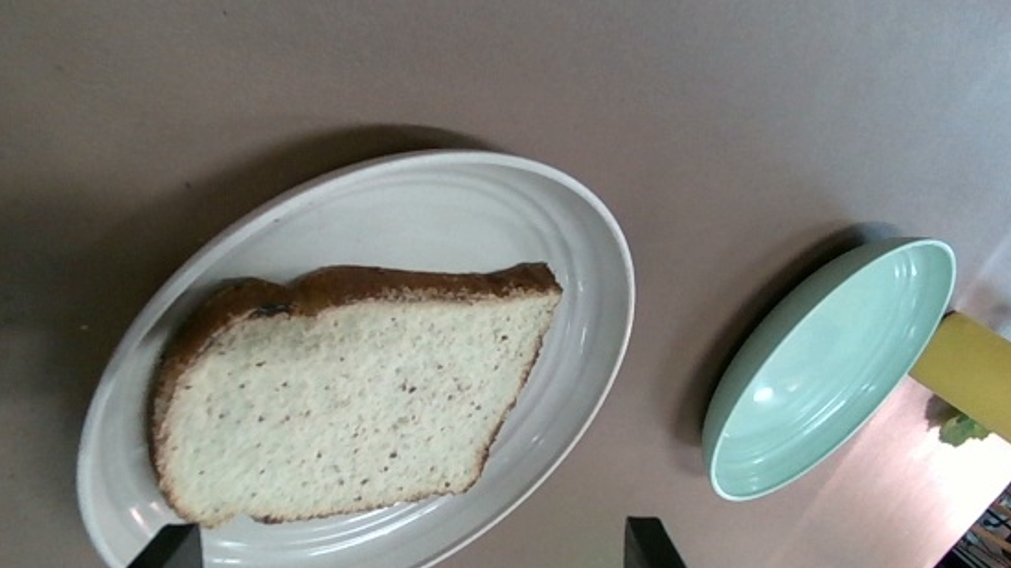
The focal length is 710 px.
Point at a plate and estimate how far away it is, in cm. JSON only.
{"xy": [828, 355], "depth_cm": 46.5}
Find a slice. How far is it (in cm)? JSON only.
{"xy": [350, 388], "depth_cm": 23.8}
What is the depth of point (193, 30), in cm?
17.2
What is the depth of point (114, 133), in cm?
17.5
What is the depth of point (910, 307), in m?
0.460
